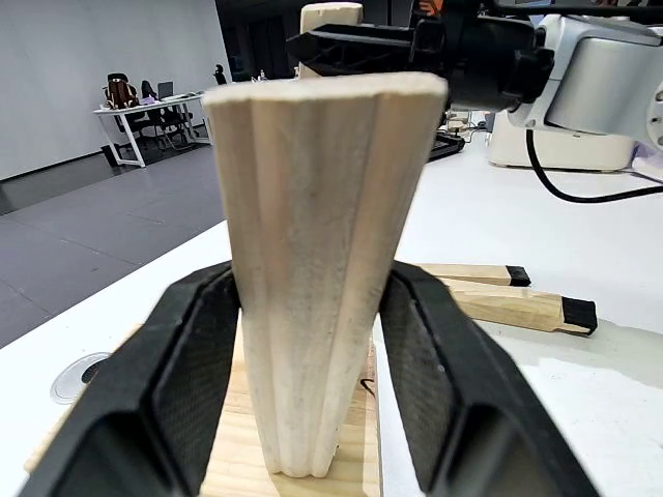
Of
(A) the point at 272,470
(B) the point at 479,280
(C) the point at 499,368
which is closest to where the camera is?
(C) the point at 499,368

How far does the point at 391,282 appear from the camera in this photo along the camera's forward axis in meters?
0.083

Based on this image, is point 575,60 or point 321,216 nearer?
point 321,216

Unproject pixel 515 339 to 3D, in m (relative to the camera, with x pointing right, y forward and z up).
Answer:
(0.166, 0.276, -0.071)

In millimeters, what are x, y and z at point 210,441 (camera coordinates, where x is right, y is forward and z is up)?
(-27, 72, -42)

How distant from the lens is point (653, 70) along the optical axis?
0.153 metres

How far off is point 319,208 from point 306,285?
0.022 meters

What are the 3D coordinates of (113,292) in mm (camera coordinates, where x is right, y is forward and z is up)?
(-283, 417, -46)

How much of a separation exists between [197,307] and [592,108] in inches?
8.57

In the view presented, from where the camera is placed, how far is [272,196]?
67 millimetres

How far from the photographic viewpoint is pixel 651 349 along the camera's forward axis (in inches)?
10.01

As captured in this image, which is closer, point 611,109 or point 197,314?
point 197,314

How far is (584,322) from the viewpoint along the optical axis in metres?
0.262

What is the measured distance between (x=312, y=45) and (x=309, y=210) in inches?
6.03

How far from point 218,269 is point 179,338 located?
27 mm

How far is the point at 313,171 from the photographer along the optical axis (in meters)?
0.064

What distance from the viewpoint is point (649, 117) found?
0.540ft

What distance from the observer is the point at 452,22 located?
0.525ft

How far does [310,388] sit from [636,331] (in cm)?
32.1

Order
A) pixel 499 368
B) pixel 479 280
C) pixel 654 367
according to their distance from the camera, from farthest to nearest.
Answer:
pixel 479 280 → pixel 654 367 → pixel 499 368

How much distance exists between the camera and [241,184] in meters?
0.067

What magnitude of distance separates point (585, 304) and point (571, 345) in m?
0.038

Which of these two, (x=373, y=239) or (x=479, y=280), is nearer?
(x=373, y=239)
